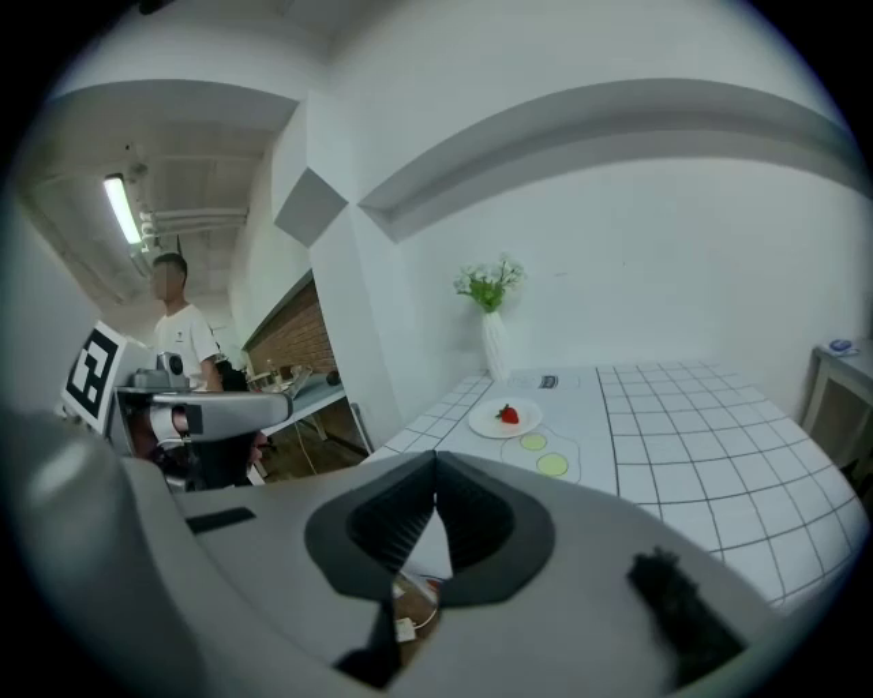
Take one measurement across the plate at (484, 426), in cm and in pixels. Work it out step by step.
True span ≈ 15.2 cm
Edges: (468, 417), (542, 417)
Span in pixels = 542 − 468 = 74 px
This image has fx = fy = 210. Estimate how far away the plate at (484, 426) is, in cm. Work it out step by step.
Depth = focal length × true span / span in pixels = 210 × 15.2 / 74 = 43.1 cm
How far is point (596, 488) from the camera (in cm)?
19.3
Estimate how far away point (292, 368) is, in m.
1.556
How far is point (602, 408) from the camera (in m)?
0.345
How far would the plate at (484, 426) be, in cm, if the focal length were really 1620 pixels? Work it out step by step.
Depth = focal length × true span / span in pixels = 1620 × 15.2 / 74 = 332.8 cm
